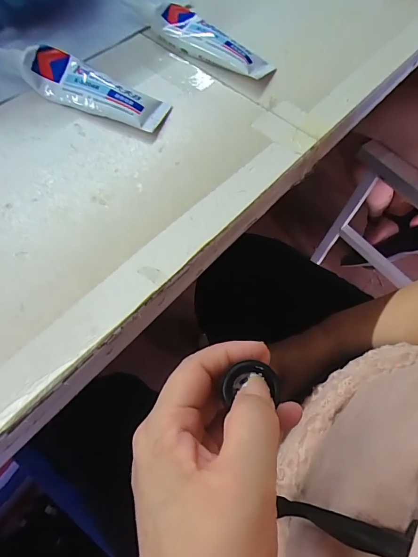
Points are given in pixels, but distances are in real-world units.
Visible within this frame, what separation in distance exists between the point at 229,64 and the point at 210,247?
0.552 ft

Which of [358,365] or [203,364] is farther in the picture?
[358,365]

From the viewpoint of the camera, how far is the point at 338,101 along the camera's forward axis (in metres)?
0.288

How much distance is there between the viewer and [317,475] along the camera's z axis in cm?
24.3

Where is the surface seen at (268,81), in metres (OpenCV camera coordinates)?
(0.048, -0.159, 0.286)

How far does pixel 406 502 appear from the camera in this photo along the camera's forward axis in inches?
7.84

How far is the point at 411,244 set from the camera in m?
0.877

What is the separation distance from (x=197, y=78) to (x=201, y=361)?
0.242 m

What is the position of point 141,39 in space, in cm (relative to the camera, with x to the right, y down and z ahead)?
(-5.9, -20.9, 31.0)

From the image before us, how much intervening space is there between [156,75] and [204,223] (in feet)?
0.499

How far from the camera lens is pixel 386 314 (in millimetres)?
348

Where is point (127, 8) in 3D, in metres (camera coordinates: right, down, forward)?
(-0.071, -0.237, 0.311)

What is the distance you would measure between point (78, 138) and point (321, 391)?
0.913 feet

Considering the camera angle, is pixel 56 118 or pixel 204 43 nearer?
pixel 56 118

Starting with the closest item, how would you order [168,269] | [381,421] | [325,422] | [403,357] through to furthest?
[168,269] < [381,421] < [325,422] < [403,357]

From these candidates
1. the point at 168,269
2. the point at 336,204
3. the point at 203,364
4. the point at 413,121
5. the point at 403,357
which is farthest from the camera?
the point at 336,204

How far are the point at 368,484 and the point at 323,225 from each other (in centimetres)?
103.7

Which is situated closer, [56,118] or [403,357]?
[56,118]

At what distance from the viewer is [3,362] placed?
0.179 m

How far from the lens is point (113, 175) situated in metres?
0.239

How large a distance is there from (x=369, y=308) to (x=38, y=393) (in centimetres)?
32.4

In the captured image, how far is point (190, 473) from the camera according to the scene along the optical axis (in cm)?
12.9

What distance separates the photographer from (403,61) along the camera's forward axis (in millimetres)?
319
